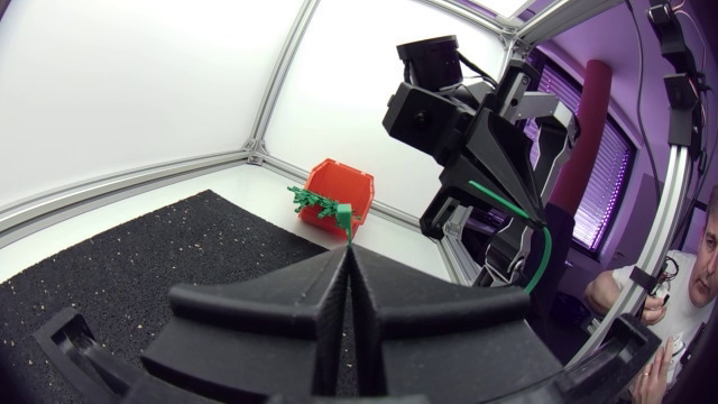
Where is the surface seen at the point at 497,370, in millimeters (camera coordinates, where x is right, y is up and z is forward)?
(22, -28, 25)

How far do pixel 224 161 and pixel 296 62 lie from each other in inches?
16.22

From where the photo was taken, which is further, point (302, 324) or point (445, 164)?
point (445, 164)

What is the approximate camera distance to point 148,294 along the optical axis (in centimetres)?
19.7

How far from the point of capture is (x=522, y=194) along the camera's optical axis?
112mm

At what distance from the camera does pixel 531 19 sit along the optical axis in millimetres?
497

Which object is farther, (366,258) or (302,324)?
(366,258)

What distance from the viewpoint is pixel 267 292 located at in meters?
0.05

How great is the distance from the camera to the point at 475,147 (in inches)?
6.00

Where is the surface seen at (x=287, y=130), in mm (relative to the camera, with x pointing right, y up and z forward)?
(-208, 181, 844)

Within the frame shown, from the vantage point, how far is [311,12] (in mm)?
731

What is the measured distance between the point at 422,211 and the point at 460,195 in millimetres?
686

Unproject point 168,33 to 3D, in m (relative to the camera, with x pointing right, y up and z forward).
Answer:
(-0.331, 0.277, 0.319)

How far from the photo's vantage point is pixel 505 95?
0.16 metres

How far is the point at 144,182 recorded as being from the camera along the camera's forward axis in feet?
1.26

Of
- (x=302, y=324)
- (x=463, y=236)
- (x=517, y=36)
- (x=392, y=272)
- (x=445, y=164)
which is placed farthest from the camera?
(x=463, y=236)

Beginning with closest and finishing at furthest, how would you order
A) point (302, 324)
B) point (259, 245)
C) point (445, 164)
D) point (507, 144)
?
point (302, 324)
point (507, 144)
point (445, 164)
point (259, 245)

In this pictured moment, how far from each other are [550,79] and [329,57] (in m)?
2.86

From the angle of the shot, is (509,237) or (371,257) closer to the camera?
(371,257)

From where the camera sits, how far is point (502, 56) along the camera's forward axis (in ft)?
2.25

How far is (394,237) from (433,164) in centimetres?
28.5

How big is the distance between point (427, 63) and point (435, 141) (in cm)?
9.4

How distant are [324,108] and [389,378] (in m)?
0.83
